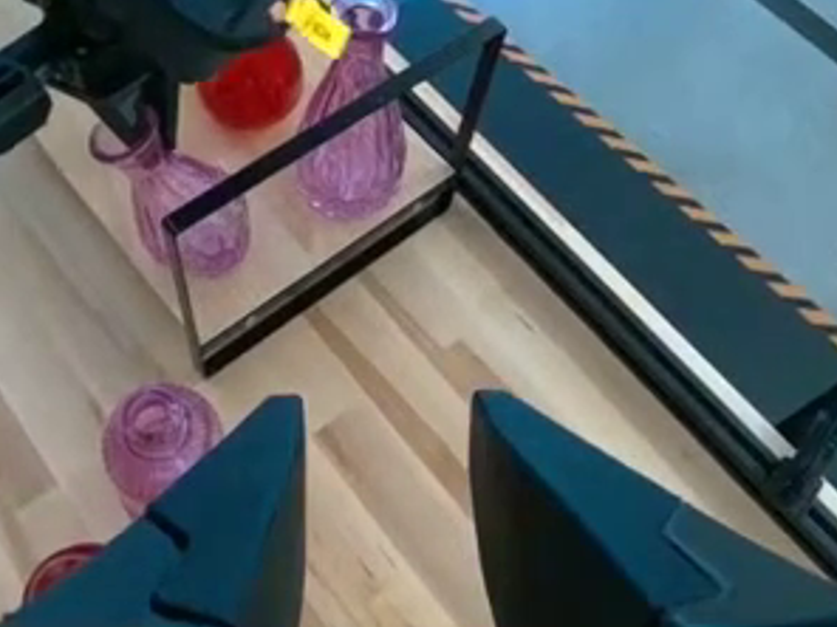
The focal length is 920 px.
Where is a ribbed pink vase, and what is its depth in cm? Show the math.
Pixel: (162, 430)
Edges: (110, 477), (199, 393)
Apparent size = √((199 - 110)² + (477 - 393)²) = 122 px
True size ≈ 5.7 cm
Depth = focal length × true size / apparent size = 920 × 5.7 / 122 = 43.0 cm
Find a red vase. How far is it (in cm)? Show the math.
Pixel: (250, 91)
Edges: (209, 112), (300, 67)
Apparent size = √((300 - 209)² + (112 - 67)²) = 102 px
True size ≈ 6.4 cm
Depth = focal length × true size / apparent size = 920 × 6.4 / 102 = 57.7 cm
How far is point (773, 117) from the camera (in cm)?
174.7
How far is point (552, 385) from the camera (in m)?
0.562
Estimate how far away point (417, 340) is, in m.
0.575
